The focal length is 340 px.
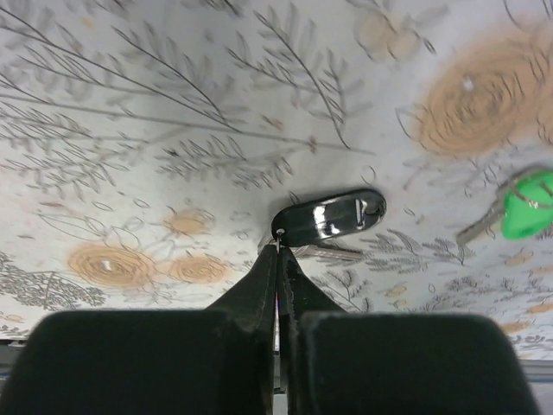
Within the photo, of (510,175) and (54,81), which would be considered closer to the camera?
(54,81)

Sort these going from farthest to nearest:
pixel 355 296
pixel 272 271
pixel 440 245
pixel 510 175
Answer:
pixel 355 296, pixel 440 245, pixel 510 175, pixel 272 271

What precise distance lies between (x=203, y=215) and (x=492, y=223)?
134 mm

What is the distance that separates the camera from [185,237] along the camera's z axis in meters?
0.15

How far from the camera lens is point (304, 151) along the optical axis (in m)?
0.12

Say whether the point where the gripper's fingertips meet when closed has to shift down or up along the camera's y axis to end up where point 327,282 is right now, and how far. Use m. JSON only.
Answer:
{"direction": "down", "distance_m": 0.022}

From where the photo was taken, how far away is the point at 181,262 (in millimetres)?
166

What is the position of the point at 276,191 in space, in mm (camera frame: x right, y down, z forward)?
(-1, -8, 132)

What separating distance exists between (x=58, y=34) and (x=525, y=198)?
17.0 centimetres

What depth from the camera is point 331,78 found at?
0.321 feet

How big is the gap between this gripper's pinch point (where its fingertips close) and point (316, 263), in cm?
3.4

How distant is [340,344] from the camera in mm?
32

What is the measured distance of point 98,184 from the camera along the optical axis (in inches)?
4.85

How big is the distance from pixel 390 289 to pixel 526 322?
0.15 m

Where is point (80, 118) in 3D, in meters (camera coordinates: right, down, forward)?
(-0.061, -0.028, 0.102)

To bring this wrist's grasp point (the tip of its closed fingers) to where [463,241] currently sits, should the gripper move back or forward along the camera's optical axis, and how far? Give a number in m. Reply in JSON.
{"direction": "forward", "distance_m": 0.020}

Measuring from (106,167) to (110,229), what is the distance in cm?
3.7

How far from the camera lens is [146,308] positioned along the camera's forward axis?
0.20 m

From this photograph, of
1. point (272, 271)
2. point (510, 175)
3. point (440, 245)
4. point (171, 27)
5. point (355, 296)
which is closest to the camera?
point (171, 27)

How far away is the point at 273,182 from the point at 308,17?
59 millimetres

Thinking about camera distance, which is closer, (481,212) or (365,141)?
(365,141)

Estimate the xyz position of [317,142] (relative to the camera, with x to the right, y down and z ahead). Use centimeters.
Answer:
(1.3, -2.4, 11.5)

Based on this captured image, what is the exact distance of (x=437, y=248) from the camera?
0.17 metres

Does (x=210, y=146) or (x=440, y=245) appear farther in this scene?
(x=440, y=245)

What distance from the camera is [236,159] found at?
11.9cm

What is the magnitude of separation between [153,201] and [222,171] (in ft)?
0.10

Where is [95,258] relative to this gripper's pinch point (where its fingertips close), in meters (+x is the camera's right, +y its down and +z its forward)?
(-0.086, 0.003, 0.009)
